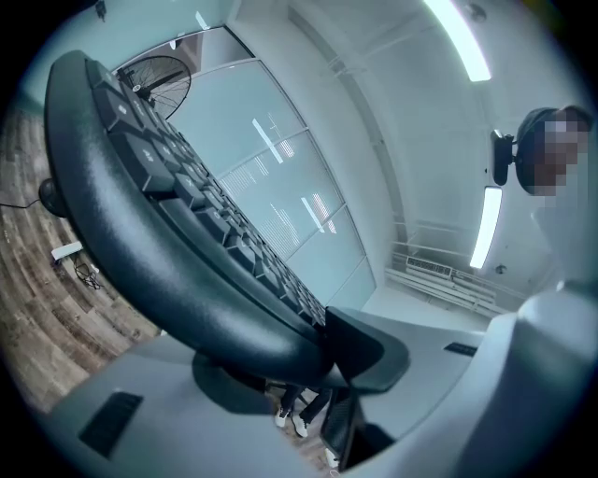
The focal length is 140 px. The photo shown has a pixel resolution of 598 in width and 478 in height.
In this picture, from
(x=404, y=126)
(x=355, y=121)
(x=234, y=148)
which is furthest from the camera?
(x=355, y=121)

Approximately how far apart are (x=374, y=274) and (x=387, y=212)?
4.167 ft

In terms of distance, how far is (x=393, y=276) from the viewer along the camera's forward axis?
2728 mm

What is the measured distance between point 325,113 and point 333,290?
246.6 centimetres

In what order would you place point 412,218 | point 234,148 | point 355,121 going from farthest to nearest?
point 412,218 > point 355,121 > point 234,148

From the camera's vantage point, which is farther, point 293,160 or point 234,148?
point 293,160

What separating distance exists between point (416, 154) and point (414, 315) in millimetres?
2945

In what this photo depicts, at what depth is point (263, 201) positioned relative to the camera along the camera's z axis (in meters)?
1.307

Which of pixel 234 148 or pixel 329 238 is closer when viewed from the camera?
pixel 234 148

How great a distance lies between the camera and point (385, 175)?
2200 mm

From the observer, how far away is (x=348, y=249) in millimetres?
2060

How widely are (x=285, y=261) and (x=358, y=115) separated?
8.079 feet

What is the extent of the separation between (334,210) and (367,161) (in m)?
1.070

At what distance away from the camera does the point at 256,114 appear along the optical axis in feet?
3.537

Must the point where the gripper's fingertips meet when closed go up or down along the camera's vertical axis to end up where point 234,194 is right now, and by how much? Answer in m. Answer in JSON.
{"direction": "up", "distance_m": 0.456}

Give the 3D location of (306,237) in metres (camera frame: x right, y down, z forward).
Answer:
(0.089, -0.027, 1.639)

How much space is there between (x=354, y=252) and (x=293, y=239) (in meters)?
1.137

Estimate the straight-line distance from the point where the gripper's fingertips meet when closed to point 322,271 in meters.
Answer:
1.812

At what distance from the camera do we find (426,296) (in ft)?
7.711

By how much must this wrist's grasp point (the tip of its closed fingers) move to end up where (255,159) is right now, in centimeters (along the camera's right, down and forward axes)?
(-41.8, -81.2, 108.0)

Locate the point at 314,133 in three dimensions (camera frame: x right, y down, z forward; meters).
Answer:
(0.175, -1.241, 1.405)

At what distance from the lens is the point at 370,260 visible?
2426 mm

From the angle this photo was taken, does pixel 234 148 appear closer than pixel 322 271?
Yes

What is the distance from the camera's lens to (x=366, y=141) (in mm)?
1871

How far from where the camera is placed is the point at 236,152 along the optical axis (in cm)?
108.5

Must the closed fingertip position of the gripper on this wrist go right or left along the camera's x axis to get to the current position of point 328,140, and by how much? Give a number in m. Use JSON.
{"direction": "right", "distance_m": 0.351}

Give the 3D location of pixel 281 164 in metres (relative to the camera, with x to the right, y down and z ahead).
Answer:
(-0.179, -0.766, 1.332)
